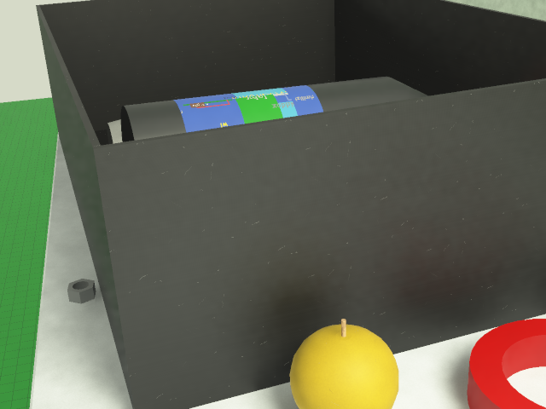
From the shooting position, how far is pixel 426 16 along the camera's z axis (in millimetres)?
781

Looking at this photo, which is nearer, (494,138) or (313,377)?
(313,377)

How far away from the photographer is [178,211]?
0.380 m

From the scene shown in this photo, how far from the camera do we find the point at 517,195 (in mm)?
455

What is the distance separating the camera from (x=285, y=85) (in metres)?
1.019

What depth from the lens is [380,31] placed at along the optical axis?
2.910 ft

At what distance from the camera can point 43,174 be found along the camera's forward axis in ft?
11.491

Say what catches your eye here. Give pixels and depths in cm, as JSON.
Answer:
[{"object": "nut", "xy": [81, 290], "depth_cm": 54.6}]

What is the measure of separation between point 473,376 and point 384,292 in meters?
0.074

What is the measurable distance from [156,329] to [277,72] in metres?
0.662

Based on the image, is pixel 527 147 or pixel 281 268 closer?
pixel 281 268

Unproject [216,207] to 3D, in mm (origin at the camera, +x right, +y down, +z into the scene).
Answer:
(-31, 2, 387)

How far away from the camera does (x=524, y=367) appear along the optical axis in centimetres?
44.7

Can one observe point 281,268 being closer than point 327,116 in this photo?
No

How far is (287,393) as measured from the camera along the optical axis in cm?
43.8

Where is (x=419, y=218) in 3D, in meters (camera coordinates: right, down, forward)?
(0.089, 0.009, 0.436)

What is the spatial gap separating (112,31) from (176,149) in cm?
59.9

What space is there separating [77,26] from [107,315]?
0.491 meters
